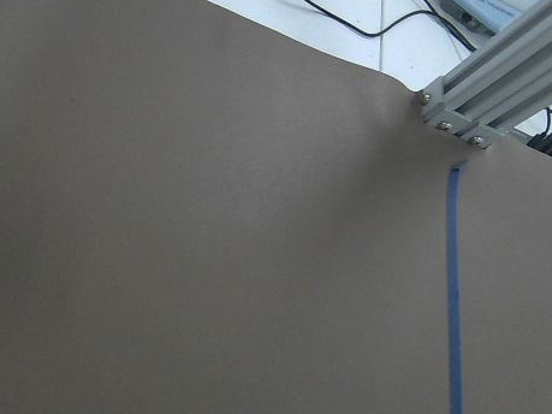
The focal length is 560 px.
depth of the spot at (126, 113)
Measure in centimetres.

32.9

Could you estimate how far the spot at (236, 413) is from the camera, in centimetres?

28.9

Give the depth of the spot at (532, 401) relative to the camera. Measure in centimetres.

39.2

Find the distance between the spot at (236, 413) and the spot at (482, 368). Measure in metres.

0.185

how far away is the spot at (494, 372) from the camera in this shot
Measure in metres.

0.387

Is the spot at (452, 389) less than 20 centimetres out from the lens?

no

